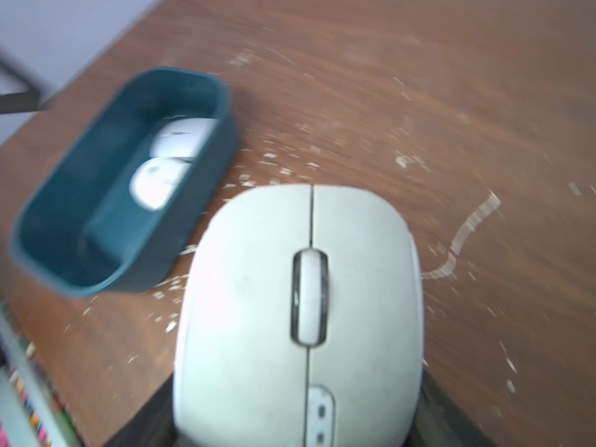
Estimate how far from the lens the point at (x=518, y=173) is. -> around 24.6 cm
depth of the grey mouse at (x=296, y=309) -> around 5.4 cm
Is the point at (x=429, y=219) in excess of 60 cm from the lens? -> nope
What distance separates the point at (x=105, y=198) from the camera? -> around 31.5 cm
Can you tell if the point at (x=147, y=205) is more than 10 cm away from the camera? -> yep
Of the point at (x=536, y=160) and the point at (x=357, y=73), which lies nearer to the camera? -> the point at (x=536, y=160)
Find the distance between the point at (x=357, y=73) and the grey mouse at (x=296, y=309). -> around 35.1 cm
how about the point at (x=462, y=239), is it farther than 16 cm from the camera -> yep
